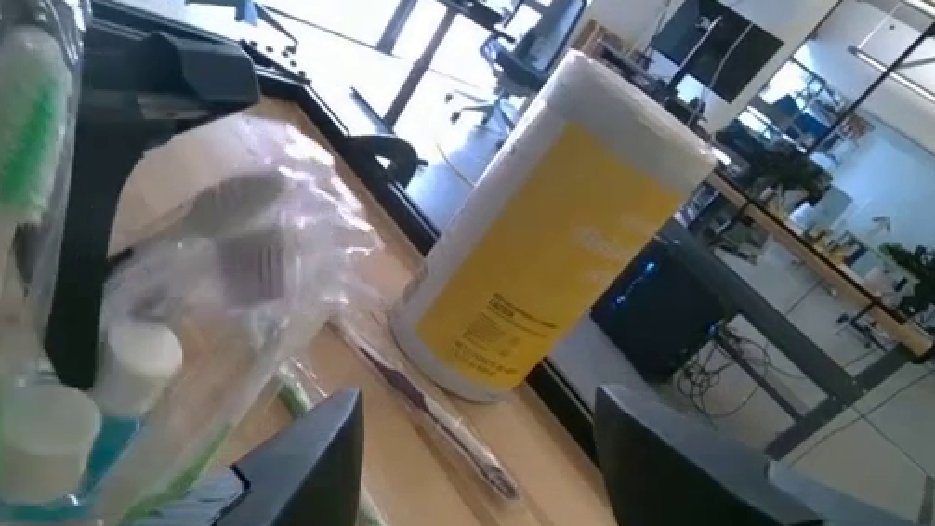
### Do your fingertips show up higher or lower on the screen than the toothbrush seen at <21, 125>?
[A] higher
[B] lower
B

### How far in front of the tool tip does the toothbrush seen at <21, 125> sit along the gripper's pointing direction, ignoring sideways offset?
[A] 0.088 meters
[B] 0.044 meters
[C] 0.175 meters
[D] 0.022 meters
D

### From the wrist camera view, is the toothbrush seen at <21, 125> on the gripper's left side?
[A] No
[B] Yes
B

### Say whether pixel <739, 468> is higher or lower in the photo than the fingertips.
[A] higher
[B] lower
B

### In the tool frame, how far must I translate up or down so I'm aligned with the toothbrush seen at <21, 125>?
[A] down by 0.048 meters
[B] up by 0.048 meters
B

